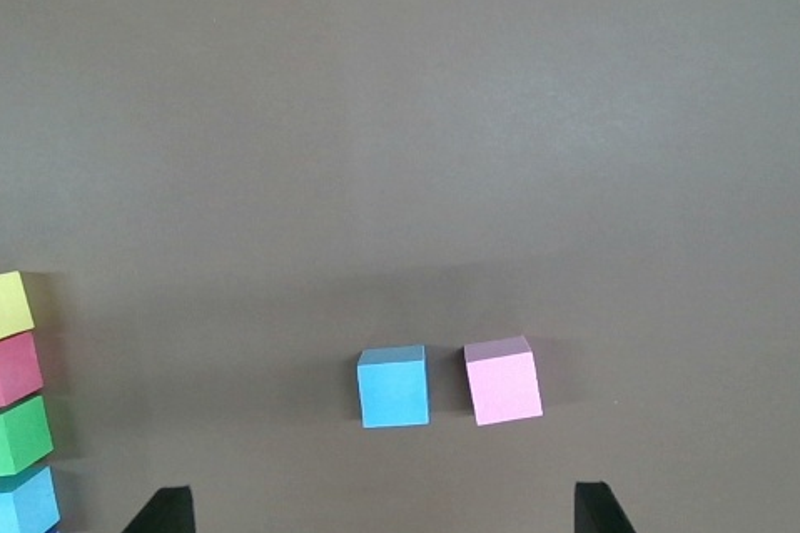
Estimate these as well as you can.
Please say if the pink block seen at (503, 383) is on the left or right of the tool.
Right.
Is the gripper lined up with the blue block seen at (393, 375) to within 4.2 centimetres?
No.
